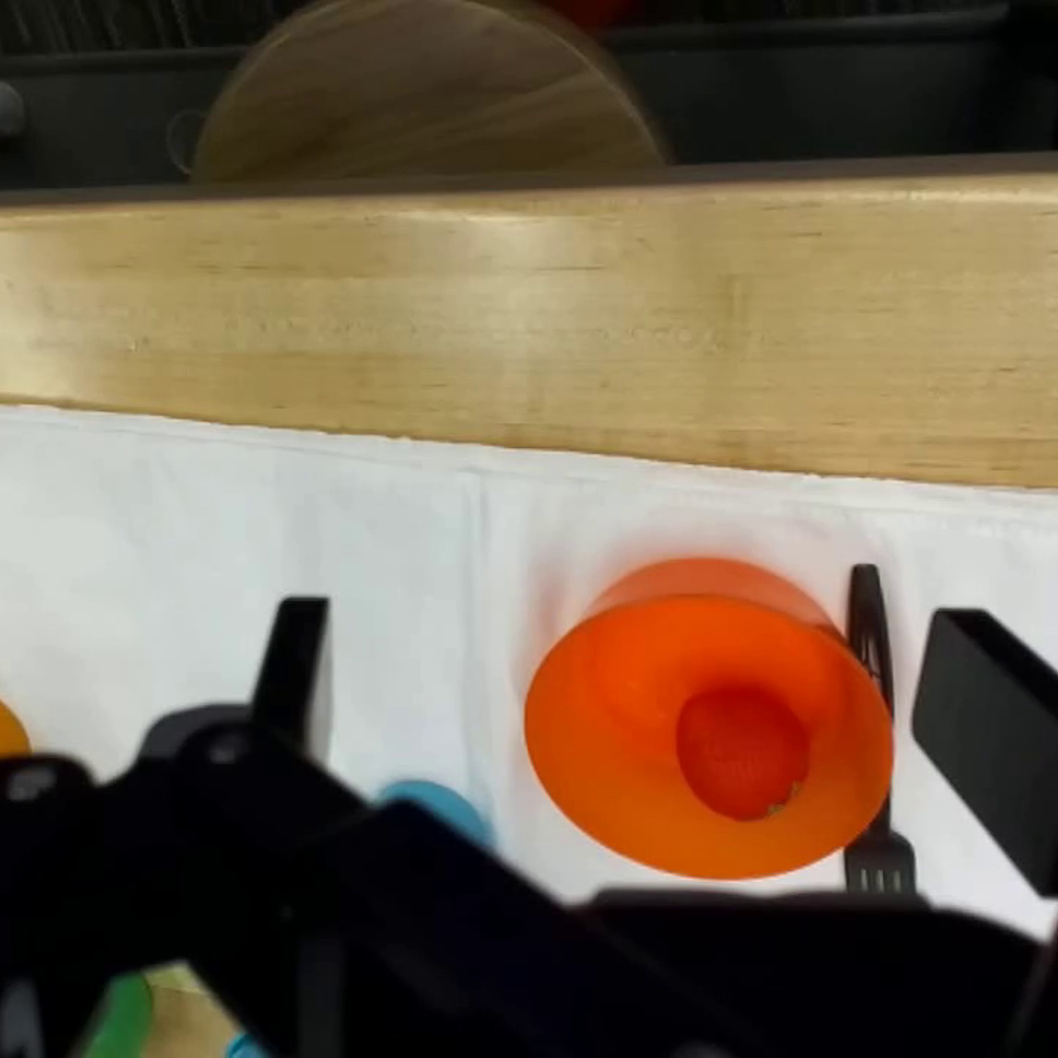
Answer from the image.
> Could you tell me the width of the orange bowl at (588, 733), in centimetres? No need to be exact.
12
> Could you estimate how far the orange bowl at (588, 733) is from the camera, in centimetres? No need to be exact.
40
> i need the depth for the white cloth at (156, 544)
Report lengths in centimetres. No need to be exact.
45
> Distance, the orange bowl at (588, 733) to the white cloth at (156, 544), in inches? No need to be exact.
8
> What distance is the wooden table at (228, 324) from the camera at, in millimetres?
393
